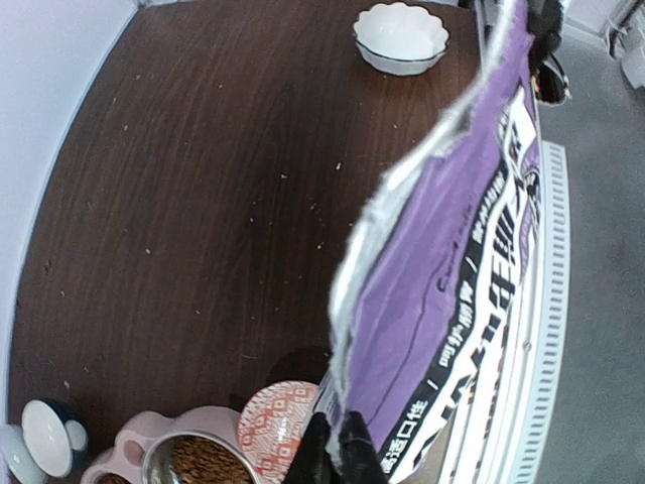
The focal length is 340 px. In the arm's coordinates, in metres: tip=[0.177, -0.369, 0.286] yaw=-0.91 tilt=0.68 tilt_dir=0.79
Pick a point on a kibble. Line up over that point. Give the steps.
Kibble: at (200, 461)
Where the gripper would land: (359, 363)
Gap right in the image ≈ -0.174 m
Gap up in the image ≈ -0.121 m
Image right, in the arm's axes = (cos(yaw), sin(yaw)) = (cos(-0.91), sin(-0.91)) = (0.614, -0.790)
Image up, in the arm's axes = (-sin(yaw), cos(yaw)) = (0.790, 0.614)
Move = gap right * image right + gap up * image up = -0.174 * (0.614, -0.790) + (-0.121) * (0.790, 0.614) = (-0.202, 0.063) m
Goal = tip + move = (0.177, -0.369) + (-0.202, 0.063) = (-0.025, -0.306) m
Length of the move = sqrt((-0.202)^2 + 0.063^2) = 0.212 m
Lined up before the move (within 0.02 m)? 0.212 >= 0.02, so no
